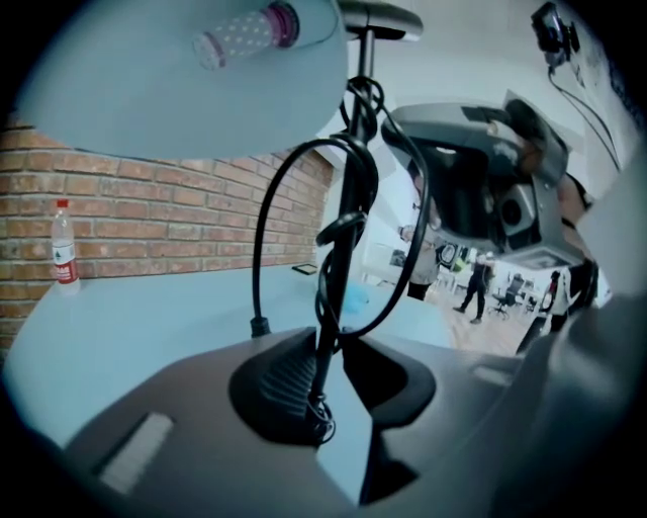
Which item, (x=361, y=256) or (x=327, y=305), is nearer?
(x=327, y=305)

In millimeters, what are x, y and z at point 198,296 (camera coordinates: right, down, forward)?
(-340, 111, 337)

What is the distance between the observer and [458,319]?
202.4 cm

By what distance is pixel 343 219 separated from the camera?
3.45 inches

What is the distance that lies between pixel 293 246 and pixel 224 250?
0.382 meters

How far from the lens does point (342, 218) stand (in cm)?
8.8

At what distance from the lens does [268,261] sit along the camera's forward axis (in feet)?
2.389

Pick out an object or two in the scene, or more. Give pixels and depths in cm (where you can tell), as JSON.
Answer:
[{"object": "looped black cord", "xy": [260, 234]}, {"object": "thin stem", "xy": [344, 234], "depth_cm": 9.4}]

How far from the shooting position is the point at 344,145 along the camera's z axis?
0.078m

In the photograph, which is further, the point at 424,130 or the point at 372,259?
the point at 372,259

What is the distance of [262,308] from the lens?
380 millimetres

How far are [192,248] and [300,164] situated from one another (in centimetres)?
63.5

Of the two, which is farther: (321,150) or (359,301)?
(321,150)

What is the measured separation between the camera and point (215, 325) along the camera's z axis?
0.267 metres

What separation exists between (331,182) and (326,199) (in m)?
0.127

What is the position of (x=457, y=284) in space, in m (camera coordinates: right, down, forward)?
(3.913, 0.843, 3.594)

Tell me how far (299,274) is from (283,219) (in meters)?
0.291

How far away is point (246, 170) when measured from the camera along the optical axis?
515mm
